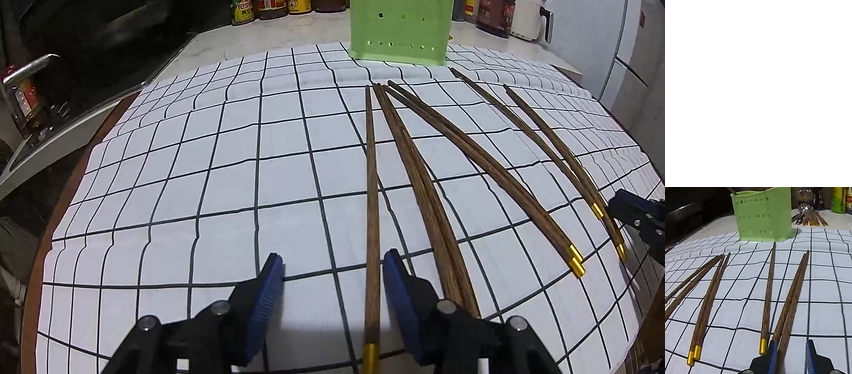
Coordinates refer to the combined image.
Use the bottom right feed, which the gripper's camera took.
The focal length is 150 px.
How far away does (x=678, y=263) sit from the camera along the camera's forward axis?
1.239ft

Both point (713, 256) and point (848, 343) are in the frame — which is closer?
point (848, 343)

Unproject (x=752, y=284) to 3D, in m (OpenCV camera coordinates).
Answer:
(-0.008, 0.005, 0.223)

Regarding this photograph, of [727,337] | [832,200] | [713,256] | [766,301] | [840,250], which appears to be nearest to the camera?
[727,337]

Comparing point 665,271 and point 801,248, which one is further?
point 665,271

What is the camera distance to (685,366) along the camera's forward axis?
13.3cm

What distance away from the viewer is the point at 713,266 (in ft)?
1.008

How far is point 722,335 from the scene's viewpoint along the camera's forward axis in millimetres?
158

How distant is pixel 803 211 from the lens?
2.001ft

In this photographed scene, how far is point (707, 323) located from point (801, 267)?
0.541ft

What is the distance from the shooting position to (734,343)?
14.7cm

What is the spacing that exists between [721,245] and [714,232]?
0.232m

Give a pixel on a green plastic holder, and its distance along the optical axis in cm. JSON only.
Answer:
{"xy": [764, 214], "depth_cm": 32.4}

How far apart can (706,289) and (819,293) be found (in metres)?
0.174

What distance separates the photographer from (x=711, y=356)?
138 mm

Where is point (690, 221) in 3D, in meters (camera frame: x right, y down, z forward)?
(-0.388, -0.336, 0.740)

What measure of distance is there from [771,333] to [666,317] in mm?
175

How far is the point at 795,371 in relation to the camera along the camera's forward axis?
0.109m
